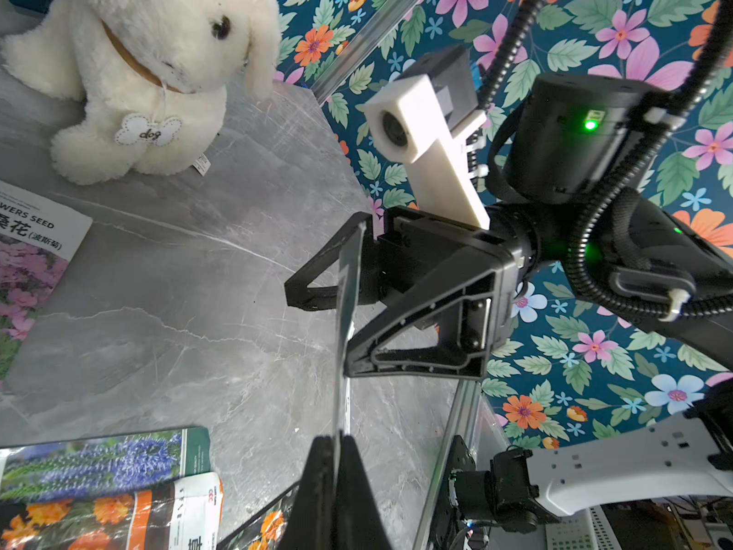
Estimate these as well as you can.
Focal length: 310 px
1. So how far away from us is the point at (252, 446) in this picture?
29.6 centimeters.
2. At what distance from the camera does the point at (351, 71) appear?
68.1 centimeters.
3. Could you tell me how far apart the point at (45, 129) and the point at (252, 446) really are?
33.3 centimeters.
